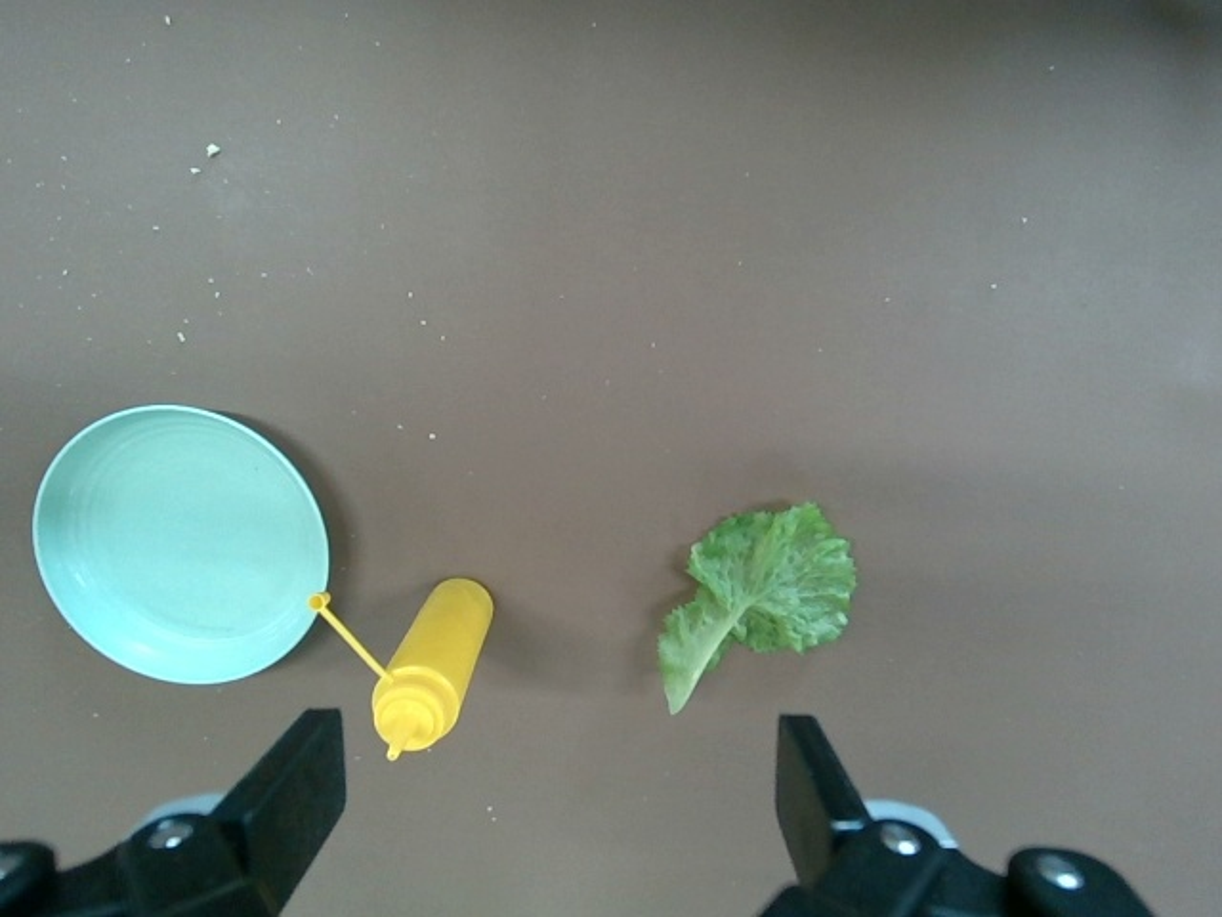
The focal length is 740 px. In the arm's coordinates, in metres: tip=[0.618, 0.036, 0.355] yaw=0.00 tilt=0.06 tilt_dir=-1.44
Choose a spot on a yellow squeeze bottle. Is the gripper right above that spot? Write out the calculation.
Yellow squeeze bottle: at (422, 686)
Spot straight below the gripper: (591, 459)
Error right in the image: about -0.089 m
Error up in the image: about -0.096 m
Image right, in the arm's axes = (cos(yaw), sin(yaw)) = (cos(0.00), sin(0.00)) = (1.000, 0.000)
Image up, in the arm's axes = (-sin(yaw), cos(yaw)) = (0.000, 1.000)
Move = error right * image right + error up * image up = -0.089 * (1.000, 0.000) + (-0.096) * (0.000, 1.000) = (-0.089, -0.096) m
Goal = tip + move = (0.618, 0.036) + (-0.089, -0.096) = (0.529, -0.060) m
Distance to move = sqrt((-0.089)^2 + (-0.096)^2) = 0.131 m
Lined up (within 0.02 m)? 0.131 >= 0.02, so no
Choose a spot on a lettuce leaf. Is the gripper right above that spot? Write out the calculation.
Lettuce leaf: at (774, 574)
Spot straight below the gripper: (591, 459)
Error right in the image: about 0.126 m
Error up in the image: about -0.081 m
Image right, in the arm's axes = (cos(yaw), sin(yaw)) = (cos(0.00), sin(0.00)) = (1.000, 0.000)
Image up, in the arm's axes = (-sin(yaw), cos(yaw)) = (0.000, 1.000)
Move = error right * image right + error up * image up = 0.126 * (1.000, 0.000) + (-0.081) * (0.000, 1.000) = (0.126, -0.081) m
Goal = tip + move = (0.618, 0.036) + (0.126, -0.081) = (0.744, -0.045) m
Distance to move = sqrt(0.126^2 + (-0.081)^2) = 0.150 m
Lined up (within 0.02 m)? 0.150 >= 0.02, so no
